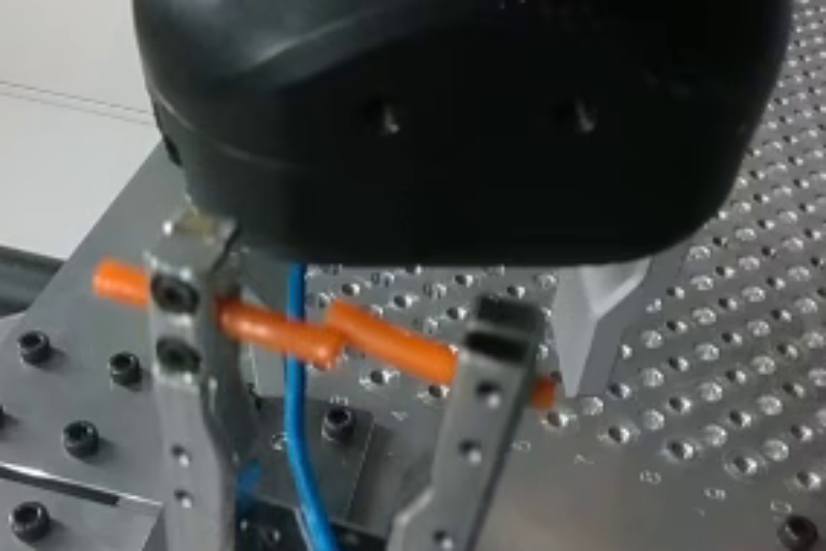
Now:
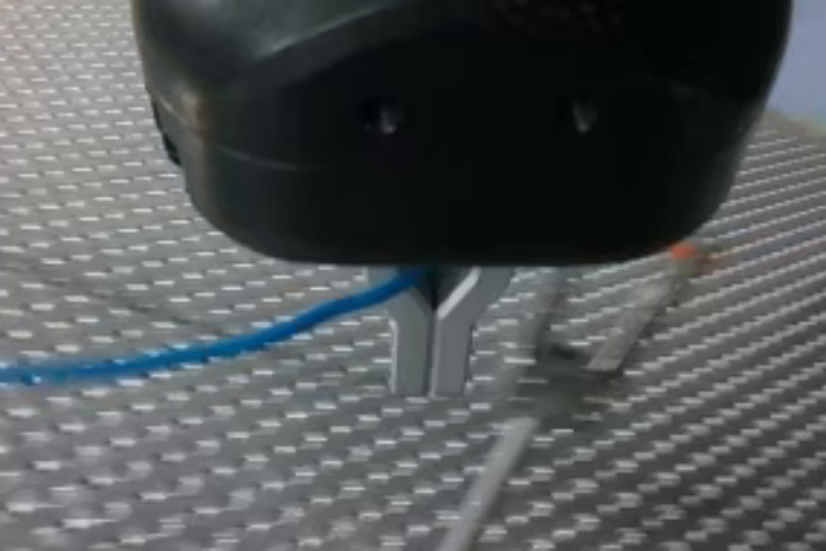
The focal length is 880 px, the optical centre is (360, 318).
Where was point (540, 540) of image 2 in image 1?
out of view
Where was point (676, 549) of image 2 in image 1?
out of view
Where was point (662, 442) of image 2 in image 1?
out of view
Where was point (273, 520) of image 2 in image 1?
out of view
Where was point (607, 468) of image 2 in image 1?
out of view
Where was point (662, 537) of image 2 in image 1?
out of view
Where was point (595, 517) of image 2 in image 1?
out of view
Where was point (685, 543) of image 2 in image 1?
out of view
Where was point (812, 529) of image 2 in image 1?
out of view
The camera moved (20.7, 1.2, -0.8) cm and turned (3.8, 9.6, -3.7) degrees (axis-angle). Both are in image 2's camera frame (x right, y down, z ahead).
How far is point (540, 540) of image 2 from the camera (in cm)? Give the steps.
Match in image 1: out of view, so can't triangulate
Depth by eye ≈ 35.5 cm
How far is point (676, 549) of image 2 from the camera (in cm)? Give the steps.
Match in image 1: out of view, so can't triangulate
Depth by eye ≈ 37.0 cm
